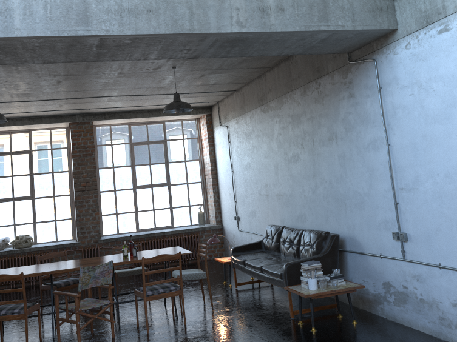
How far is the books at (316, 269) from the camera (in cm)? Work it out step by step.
Edges: (300, 270), (323, 270)
Real size ≈ 29.2 cm
Apparent size = 323 - 300 = 23 px
Focal length ≈ 540 px
Distance = focal length * real size / apparent size = 540 * 29.2 / 23 = 685.6 cm
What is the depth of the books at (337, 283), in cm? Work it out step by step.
Edges: (327, 284), (345, 282)
Real size ≈ 24.1 cm
Apparent size = sqrt((345 - 327)^2 + (284 - 282)^2) = 18 px
Distance = focal length * real size / apparent size = 540 * 24.1 / 18 = 723.0 cm
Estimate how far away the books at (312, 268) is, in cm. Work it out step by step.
Edges: (301, 268), (321, 267)
Real size ≈ 27.0 cm
Apparent size = sqrt((321 - 301)^2 + (268 - 267)^2) = 20 px
Distance = focal length * real size / apparent size = 540 * 27.0 / 20 = 729.0 cm
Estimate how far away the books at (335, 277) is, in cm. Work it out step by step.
Edges: (325, 277), (344, 275)
Real size ≈ 23.9 cm
Apparent size = sqrt((344 - 325)^2 + (277 - 275)^2) = 19 px
Distance = focal length * real size / apparent size = 540 * 23.9 / 19 = 679.3 cm
